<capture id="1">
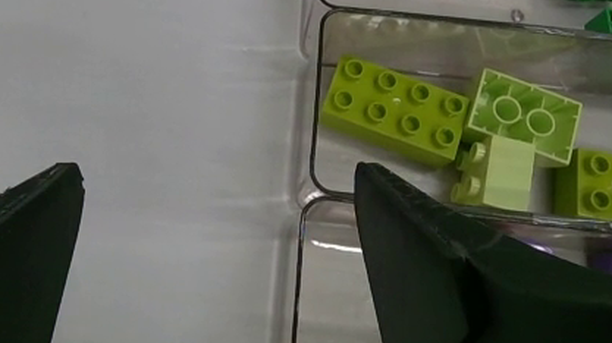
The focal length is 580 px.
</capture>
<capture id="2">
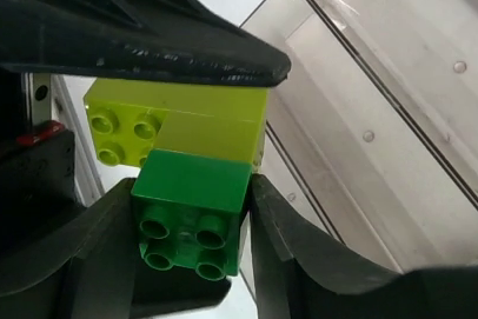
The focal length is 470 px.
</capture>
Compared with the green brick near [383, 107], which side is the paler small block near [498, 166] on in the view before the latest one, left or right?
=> Right.
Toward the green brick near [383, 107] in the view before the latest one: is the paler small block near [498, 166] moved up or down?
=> Up.
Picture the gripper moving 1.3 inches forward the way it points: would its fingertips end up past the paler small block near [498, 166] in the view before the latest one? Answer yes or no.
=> No.
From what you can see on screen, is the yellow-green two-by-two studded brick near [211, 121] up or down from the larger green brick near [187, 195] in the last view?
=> Up.
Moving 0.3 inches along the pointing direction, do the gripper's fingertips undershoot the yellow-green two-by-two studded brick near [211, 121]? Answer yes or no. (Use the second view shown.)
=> Yes.
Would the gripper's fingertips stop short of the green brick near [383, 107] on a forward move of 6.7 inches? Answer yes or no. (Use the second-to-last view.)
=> No.
